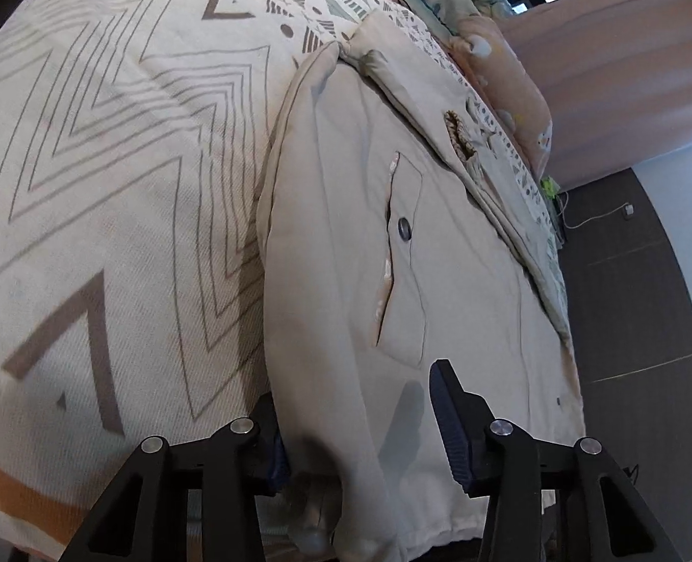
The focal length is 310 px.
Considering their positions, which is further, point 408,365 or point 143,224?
point 408,365

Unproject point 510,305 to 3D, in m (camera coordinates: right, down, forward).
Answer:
(0.188, 0.028, 0.326)

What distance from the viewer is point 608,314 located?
1287 mm

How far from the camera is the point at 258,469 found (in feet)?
0.209

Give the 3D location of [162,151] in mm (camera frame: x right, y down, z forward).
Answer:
(-68, -47, 93)

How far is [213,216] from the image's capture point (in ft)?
0.342

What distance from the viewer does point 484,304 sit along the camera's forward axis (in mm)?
260

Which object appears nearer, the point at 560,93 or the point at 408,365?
the point at 408,365

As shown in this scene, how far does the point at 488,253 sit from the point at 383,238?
8.29 inches

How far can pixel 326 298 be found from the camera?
0.090m

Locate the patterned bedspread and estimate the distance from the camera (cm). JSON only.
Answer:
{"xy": [112, 160], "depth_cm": 7.8}

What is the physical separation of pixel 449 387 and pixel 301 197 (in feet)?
0.259

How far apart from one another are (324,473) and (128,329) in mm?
68

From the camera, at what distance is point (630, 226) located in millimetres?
1324

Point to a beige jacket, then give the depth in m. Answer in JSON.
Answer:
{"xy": [347, 247], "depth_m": 0.129}

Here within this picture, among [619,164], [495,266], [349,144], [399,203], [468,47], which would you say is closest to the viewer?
[349,144]

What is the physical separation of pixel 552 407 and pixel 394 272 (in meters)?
0.438

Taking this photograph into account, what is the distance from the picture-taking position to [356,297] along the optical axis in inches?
4.80

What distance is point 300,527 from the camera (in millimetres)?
80
